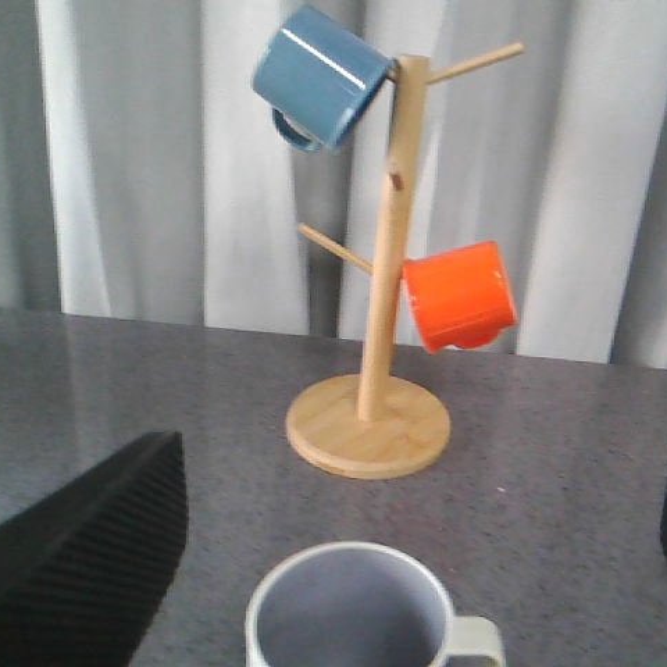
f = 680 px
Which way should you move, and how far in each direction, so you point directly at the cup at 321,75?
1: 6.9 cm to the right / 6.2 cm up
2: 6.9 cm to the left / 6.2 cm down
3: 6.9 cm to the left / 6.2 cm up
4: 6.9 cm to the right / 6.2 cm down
3
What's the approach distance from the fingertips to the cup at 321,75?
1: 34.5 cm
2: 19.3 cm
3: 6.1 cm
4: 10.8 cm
1
